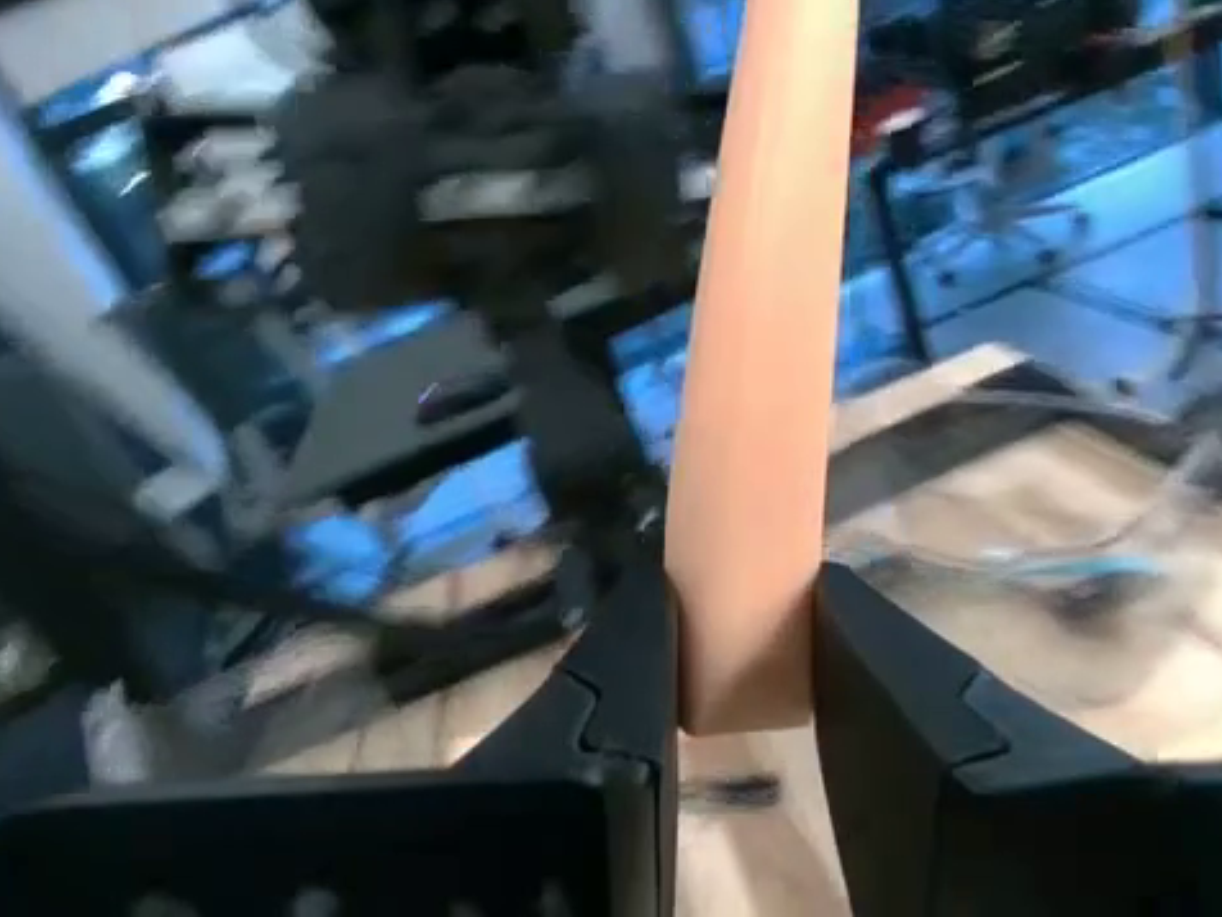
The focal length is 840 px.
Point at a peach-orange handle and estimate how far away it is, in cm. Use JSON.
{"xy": [761, 355], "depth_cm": 10.0}
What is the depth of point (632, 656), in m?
0.08
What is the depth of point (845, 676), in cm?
8.8
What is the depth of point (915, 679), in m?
0.07
